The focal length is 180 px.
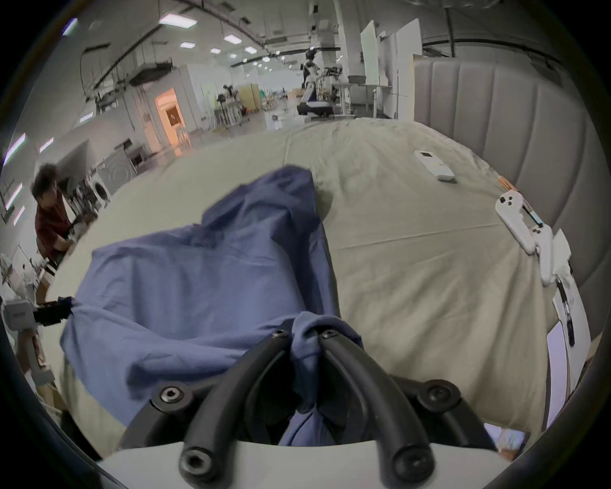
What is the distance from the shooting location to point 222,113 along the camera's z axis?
4462mm

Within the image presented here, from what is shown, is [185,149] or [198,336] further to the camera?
[185,149]

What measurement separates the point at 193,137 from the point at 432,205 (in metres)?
7.111

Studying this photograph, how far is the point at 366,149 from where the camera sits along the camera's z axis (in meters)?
0.402

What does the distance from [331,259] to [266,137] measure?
0.630 meters

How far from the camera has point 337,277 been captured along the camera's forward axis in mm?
181

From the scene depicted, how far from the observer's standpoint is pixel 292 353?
0.263ft

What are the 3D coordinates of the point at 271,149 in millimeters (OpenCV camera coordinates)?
(-102, -279, 479)

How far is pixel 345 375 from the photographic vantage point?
0.061 metres

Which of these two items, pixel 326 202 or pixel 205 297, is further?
pixel 326 202

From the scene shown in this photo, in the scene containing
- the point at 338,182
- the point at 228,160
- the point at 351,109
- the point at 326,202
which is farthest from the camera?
the point at 351,109

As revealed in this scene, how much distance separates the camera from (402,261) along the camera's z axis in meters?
0.182

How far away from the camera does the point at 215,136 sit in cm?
374.2

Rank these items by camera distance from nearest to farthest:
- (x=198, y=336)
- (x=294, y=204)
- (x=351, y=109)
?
(x=198, y=336)
(x=294, y=204)
(x=351, y=109)

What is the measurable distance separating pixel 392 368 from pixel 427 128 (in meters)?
0.848

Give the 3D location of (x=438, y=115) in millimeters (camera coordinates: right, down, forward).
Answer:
(531, -518, 470)

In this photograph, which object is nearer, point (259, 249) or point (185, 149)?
point (259, 249)

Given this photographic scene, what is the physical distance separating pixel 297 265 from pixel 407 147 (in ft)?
1.517

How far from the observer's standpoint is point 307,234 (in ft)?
0.712

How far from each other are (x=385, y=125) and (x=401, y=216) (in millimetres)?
592

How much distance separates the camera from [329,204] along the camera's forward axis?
0.864 ft

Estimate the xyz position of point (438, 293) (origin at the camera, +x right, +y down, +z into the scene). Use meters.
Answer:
(0.136, 0.050, 0.148)

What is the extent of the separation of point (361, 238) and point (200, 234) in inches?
8.35
